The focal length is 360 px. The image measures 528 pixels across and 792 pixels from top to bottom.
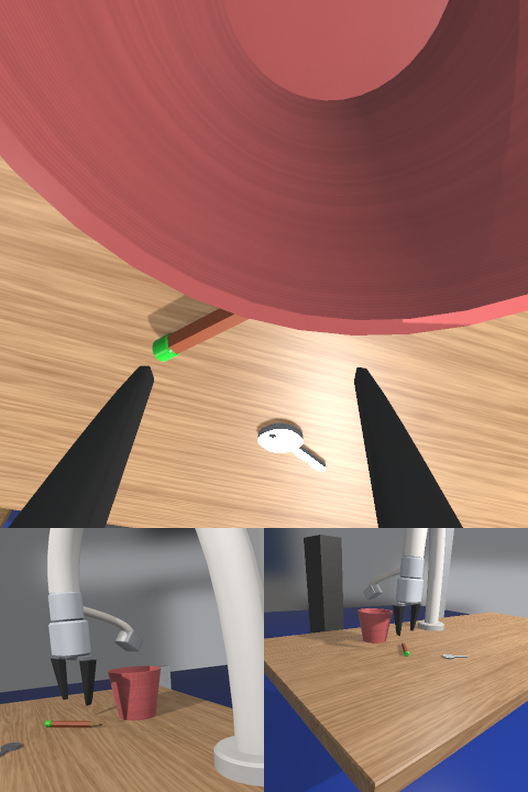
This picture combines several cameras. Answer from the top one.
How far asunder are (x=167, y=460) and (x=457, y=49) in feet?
0.85

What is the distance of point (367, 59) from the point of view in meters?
0.10

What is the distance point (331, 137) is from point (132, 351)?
0.14 m

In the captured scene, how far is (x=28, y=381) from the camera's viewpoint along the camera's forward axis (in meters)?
0.20

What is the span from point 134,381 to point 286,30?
0.351 ft

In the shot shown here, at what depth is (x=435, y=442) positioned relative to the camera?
208 mm

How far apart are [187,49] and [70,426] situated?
0.740ft

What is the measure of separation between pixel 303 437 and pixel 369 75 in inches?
7.50

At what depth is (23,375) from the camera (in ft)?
0.63

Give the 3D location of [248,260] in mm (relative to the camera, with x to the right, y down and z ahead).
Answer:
(-2, -1, 53)

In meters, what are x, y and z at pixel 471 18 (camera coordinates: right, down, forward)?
(0.046, -0.055, 0.078)

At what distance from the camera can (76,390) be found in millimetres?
197

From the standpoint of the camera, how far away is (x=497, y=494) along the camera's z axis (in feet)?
0.80

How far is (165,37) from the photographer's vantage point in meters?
0.07

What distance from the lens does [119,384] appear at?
19.2 centimetres

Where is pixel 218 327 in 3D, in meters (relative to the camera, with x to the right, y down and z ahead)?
(-0.019, 0.026, 0.149)

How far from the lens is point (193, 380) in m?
0.19

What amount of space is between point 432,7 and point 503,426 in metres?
0.21

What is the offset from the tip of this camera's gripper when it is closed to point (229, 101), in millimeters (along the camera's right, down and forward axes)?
(-4, -70, -39)
